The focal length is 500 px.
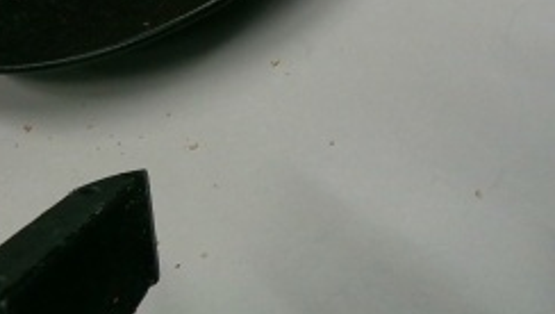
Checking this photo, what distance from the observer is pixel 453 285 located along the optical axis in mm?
110

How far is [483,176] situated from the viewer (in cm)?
12.2

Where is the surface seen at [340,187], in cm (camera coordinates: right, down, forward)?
(1.7, 0.8, 13.5)

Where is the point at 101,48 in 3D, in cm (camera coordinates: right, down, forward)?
(-5.4, -3.4, 16.3)

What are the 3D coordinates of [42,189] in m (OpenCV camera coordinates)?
(-0.074, 0.011, 0.170)

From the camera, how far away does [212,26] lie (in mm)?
192

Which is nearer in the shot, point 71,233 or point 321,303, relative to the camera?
point 71,233

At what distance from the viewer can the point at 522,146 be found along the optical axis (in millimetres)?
123

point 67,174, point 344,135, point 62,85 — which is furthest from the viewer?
point 62,85

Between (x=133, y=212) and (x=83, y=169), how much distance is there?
9.2cm

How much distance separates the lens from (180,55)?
18.8cm

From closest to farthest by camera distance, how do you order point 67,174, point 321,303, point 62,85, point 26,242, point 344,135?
point 26,242
point 321,303
point 344,135
point 67,174
point 62,85

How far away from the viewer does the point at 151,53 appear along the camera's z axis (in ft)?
0.64

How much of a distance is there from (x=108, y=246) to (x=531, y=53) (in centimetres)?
12.5

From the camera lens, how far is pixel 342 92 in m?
0.15

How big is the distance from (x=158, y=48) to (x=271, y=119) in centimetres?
6.4

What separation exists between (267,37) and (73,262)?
124 mm

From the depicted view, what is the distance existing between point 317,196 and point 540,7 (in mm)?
94

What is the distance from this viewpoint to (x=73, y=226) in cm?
7.4

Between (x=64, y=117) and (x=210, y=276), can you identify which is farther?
(x=64, y=117)

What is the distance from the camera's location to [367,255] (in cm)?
12.1

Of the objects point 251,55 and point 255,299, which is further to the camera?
point 251,55

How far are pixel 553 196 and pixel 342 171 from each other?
0.181 feet
